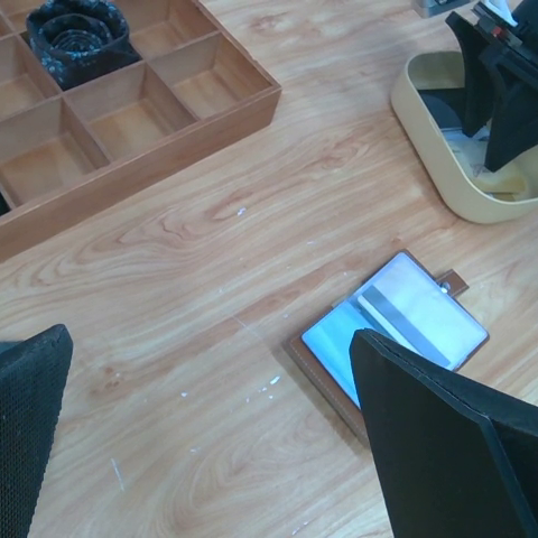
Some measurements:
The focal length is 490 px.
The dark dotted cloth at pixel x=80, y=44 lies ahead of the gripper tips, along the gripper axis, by 34.8 centimeters.
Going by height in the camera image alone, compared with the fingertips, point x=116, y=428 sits lower.
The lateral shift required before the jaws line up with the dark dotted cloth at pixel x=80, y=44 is 12.4 centimeters left.
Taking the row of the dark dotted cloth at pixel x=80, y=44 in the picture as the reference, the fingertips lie below it.
